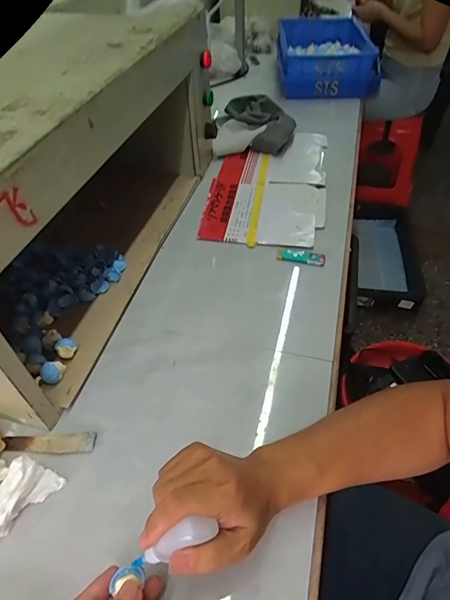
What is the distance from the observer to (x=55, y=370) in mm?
495

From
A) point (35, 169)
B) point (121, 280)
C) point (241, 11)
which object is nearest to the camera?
point (35, 169)

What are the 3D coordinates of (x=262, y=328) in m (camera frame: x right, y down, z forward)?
(0.052, 0.040, 0.557)

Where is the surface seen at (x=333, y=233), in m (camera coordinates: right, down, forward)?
(0.184, -0.113, 0.675)

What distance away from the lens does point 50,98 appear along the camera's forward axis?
1.409ft

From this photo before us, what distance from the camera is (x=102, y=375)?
0.518m

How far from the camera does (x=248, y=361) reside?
52.9 centimetres

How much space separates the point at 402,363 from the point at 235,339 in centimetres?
45.6

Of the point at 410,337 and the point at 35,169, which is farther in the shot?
the point at 410,337

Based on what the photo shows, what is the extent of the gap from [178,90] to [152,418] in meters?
0.552

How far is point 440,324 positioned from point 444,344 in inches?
3.24

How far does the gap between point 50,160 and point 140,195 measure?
1.299 ft

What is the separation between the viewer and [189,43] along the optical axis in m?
0.645

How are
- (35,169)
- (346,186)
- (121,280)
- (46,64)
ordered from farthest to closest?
(346,186), (121,280), (46,64), (35,169)

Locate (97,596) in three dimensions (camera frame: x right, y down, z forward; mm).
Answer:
(-106, 247, 327)

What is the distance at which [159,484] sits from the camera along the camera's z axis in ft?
1.104

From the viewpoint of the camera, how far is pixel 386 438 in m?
0.403

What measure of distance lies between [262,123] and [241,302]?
48.8 cm

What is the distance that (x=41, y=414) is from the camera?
44.4 cm

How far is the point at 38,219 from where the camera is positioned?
1.266ft

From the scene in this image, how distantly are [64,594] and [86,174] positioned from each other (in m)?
0.418

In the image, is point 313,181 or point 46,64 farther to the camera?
point 313,181

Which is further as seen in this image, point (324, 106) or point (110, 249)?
point (324, 106)
